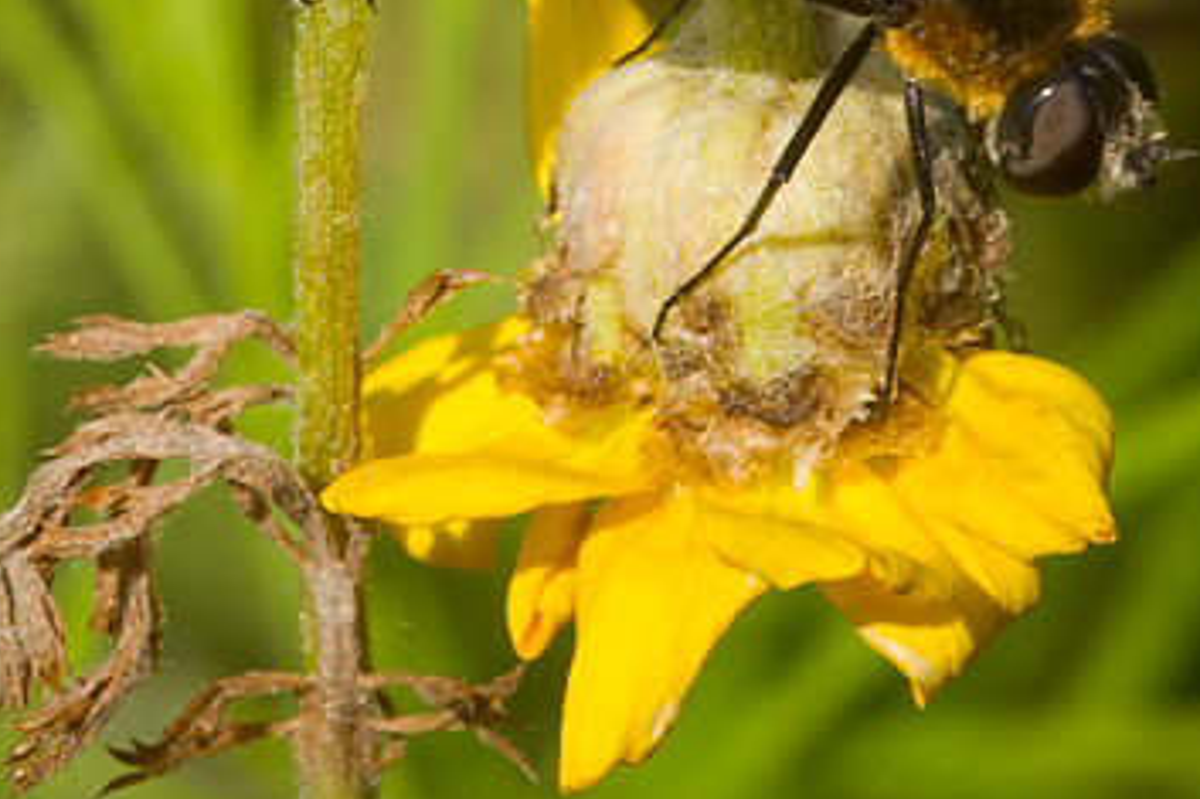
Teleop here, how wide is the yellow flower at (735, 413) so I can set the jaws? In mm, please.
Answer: 13 mm
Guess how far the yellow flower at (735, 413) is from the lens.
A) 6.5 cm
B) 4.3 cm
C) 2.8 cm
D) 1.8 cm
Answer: A)
